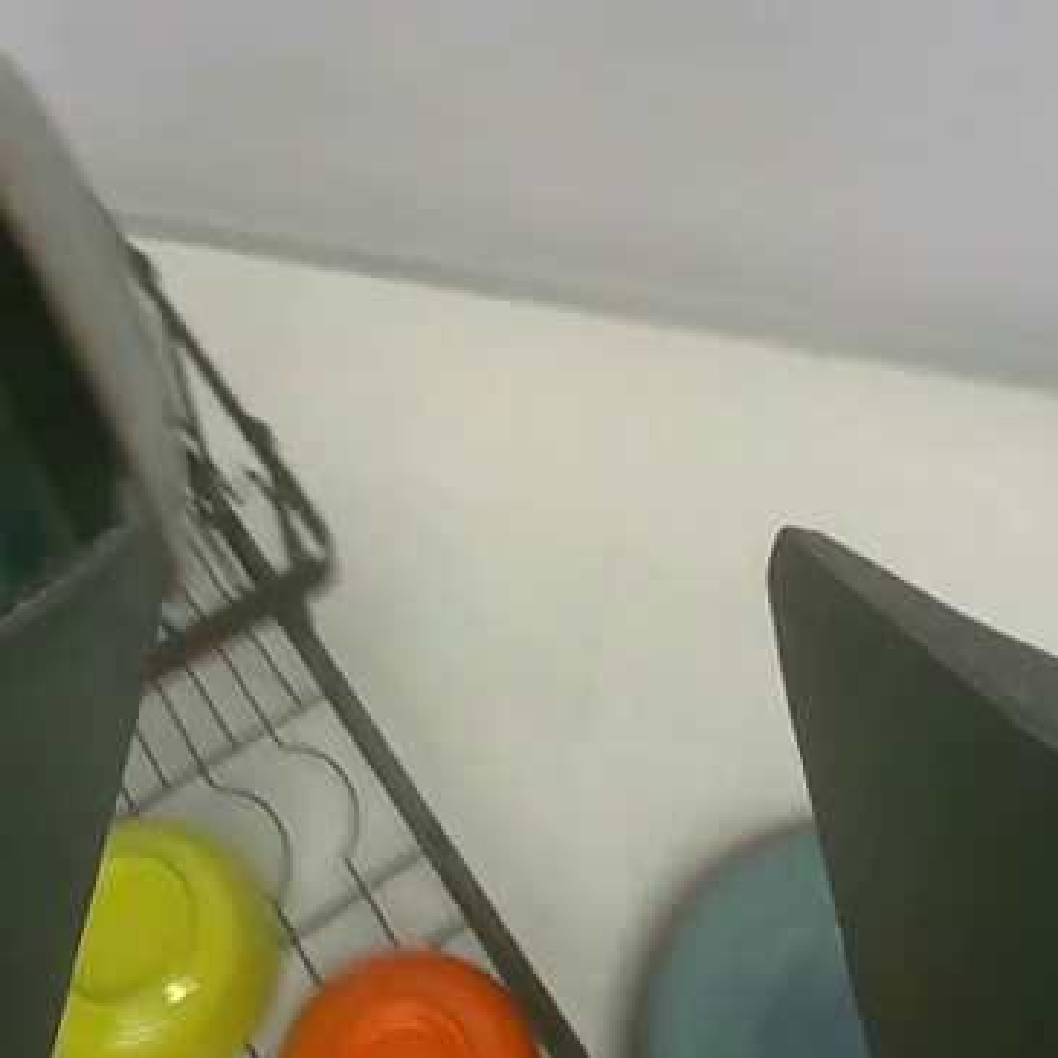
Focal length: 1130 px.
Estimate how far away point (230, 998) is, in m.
0.436
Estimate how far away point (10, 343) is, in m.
0.238
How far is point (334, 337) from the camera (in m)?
0.732
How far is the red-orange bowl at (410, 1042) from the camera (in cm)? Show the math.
Real span ≈ 9.4 cm
Edges: (288, 1030), (531, 1030)
Apparent span = 531 - 288 = 243 px
Distance = focal length × real span / apparent span = 1130 × 9.4 / 243 = 43.7 cm
